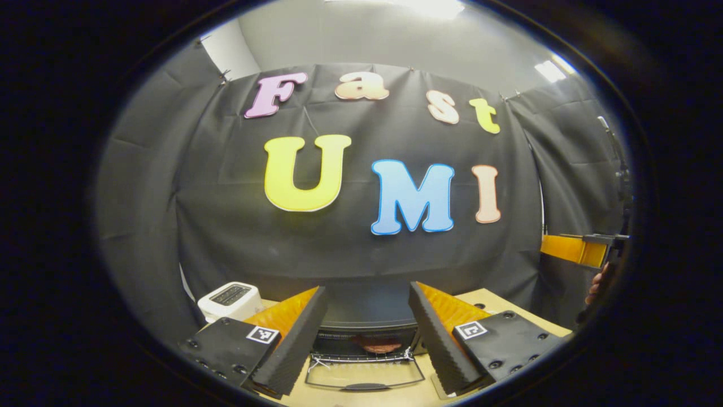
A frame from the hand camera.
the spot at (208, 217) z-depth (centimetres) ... 58.3
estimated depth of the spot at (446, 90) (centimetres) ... 73.4
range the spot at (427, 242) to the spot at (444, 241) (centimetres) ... 8.3
